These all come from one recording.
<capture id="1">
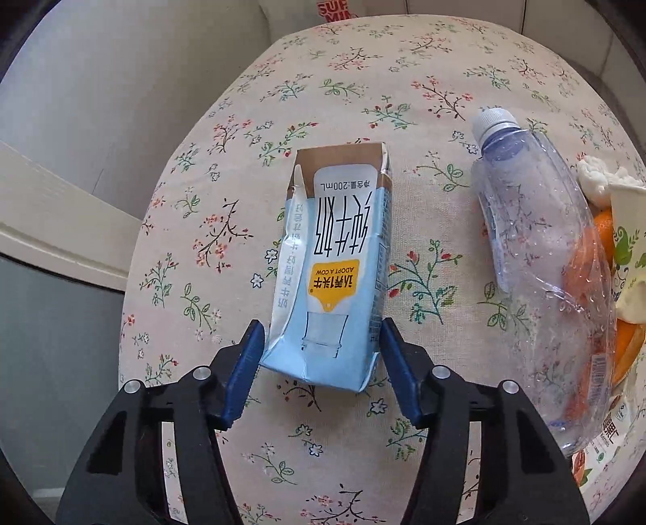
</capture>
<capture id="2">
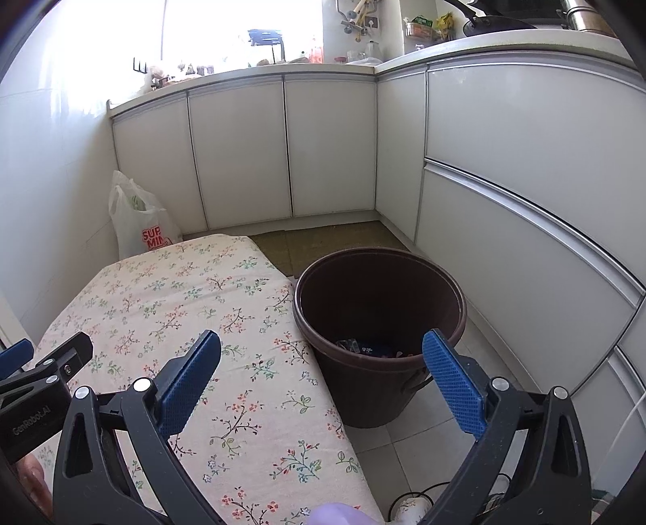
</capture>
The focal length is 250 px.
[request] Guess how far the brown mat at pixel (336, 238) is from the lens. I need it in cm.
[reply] 111.3 centimeters
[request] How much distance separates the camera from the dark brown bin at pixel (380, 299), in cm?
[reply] 49.9 centimeters
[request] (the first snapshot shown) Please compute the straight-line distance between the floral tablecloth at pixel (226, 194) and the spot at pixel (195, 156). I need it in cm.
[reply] 8.3 centimeters
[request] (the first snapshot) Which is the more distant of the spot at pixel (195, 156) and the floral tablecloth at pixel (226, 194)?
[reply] the spot at pixel (195, 156)
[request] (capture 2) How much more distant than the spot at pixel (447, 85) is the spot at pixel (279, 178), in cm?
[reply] 53.0 centimeters
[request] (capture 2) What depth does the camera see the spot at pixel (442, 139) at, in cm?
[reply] 59.4 centimeters
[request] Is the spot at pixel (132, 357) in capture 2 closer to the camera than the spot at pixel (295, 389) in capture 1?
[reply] no
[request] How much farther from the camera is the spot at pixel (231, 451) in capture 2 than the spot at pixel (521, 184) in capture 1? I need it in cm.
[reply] 6.8 centimeters
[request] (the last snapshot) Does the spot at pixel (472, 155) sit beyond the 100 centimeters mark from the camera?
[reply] no
